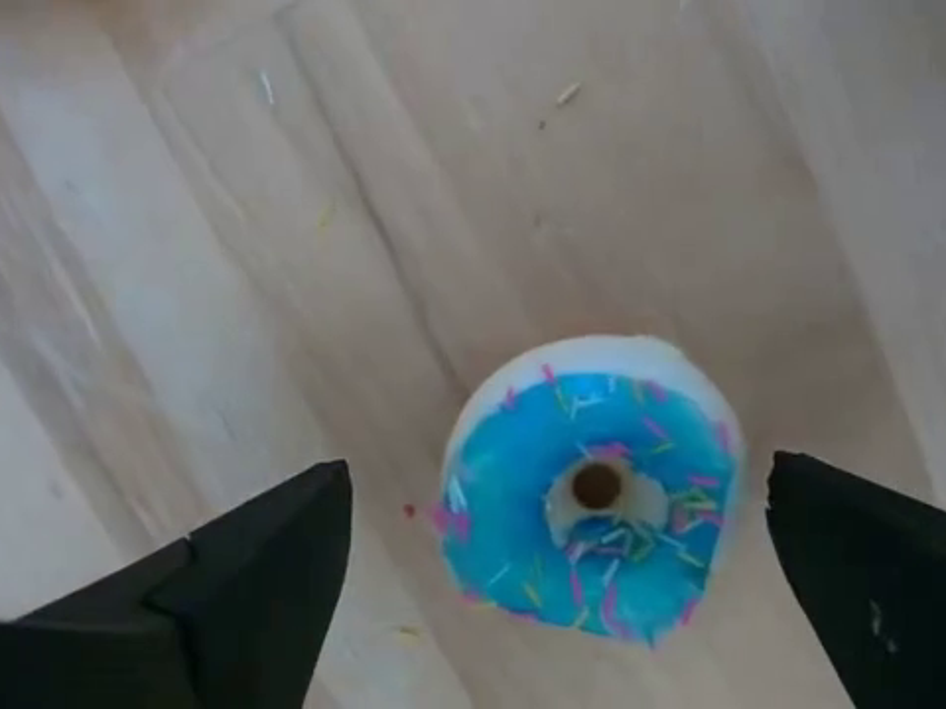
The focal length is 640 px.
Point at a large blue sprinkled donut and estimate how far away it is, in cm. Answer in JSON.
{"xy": [550, 432], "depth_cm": 9.5}
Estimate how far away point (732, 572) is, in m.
0.115
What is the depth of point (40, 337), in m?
0.113
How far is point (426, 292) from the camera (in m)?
0.109
